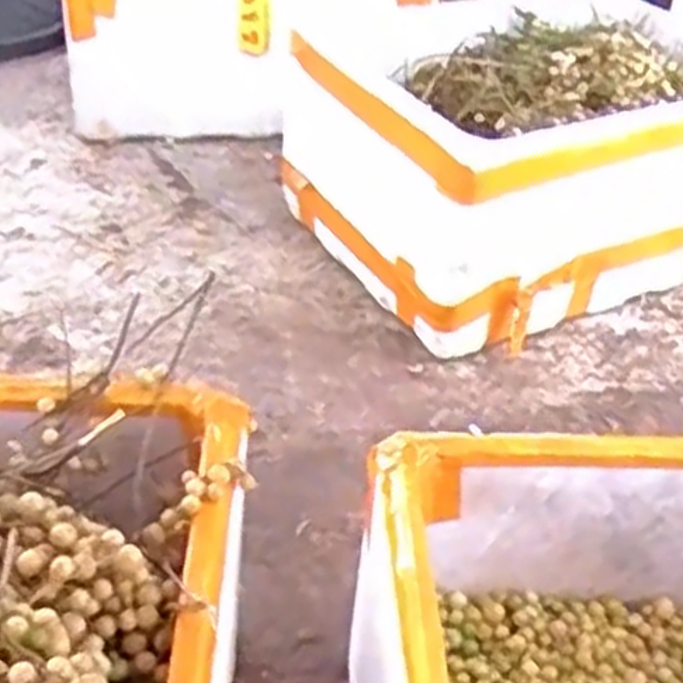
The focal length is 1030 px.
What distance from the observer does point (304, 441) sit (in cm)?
116.0

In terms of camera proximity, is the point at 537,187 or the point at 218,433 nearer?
the point at 218,433

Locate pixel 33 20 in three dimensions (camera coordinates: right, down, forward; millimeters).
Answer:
(-593, -618, 2013)

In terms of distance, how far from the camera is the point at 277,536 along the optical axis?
1053mm

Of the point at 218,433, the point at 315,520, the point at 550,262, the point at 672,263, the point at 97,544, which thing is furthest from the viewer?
the point at 672,263

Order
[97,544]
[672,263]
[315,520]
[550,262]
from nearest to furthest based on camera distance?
[97,544] < [315,520] < [550,262] < [672,263]

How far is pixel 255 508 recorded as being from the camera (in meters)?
1.064

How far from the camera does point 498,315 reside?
1245 millimetres

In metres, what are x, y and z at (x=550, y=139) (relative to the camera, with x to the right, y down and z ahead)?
(0.234, -0.226, 1.148)

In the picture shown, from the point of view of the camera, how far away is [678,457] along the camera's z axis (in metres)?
0.800

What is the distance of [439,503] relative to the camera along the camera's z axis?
79.7cm

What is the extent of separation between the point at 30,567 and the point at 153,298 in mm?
739

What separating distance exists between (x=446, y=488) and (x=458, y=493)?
0.015 metres

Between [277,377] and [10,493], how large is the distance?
530 millimetres

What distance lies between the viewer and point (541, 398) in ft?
4.034

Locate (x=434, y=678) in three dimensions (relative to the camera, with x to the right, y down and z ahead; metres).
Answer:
(0.056, 0.202, 0.619)

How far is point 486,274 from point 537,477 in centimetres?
46.0

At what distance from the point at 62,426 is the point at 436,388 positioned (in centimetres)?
55.1

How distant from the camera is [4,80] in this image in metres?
1.759

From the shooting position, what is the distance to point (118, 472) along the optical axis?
30.77 inches

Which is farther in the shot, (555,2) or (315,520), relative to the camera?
(555,2)

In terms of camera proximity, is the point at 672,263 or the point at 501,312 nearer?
the point at 501,312

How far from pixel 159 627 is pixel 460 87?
0.896m
